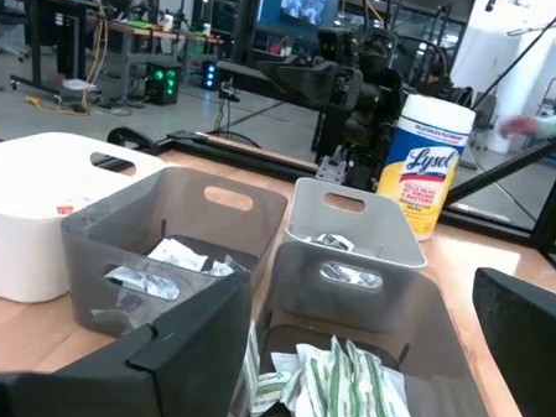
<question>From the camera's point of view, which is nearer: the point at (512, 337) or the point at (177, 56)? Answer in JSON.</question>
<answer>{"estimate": "point at (512, 337)"}</answer>
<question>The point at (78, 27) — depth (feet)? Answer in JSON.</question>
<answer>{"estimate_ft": 12.8}</answer>
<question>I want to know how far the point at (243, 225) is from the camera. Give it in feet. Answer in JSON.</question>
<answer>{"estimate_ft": 1.6}</answer>
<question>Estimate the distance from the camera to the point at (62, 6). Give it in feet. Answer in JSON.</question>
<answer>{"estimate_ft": 12.7}</answer>
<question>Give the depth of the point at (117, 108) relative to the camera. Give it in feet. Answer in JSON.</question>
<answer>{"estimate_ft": 13.0}</answer>
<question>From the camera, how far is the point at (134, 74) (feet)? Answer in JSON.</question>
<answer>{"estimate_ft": 13.6}</answer>
